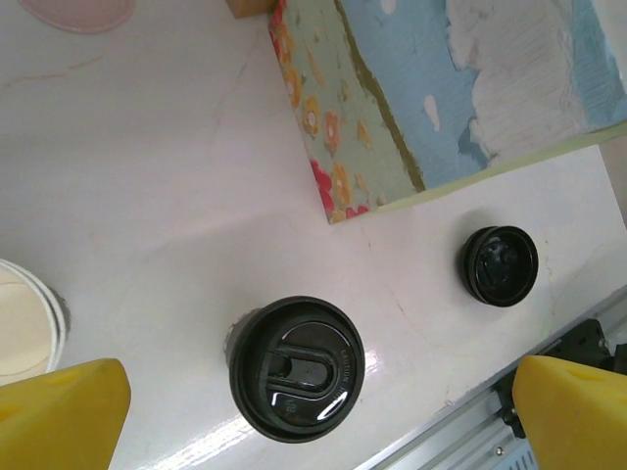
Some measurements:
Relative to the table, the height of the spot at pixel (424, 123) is 16 centimetres.
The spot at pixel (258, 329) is 12 centimetres above the table.
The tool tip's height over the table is 26 centimetres.
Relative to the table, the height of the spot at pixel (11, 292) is 2 centimetres.
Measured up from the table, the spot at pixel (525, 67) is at 23 centimetres.
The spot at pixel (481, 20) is 22 centimetres above the table.
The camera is 34 centimetres above the table.
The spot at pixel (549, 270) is 0 centimetres above the table.
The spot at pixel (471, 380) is 0 centimetres above the table.
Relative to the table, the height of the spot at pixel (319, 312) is 12 centimetres.
